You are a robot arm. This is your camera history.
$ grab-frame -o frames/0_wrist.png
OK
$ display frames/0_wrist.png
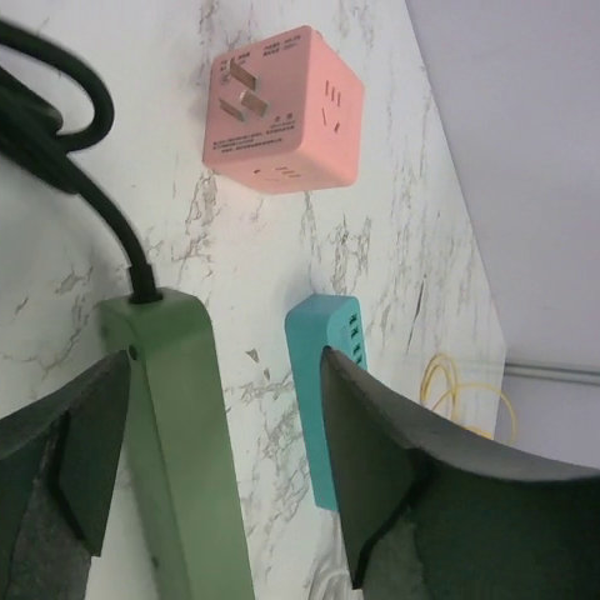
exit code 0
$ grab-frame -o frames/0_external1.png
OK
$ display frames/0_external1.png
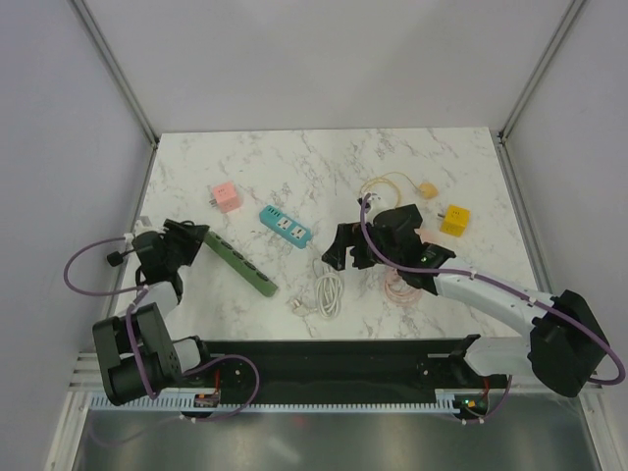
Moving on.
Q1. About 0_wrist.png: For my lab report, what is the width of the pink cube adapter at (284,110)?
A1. Approximately 8.1 centimeters.

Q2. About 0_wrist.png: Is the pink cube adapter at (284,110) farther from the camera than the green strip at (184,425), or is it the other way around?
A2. The pink cube adapter is the farther one.

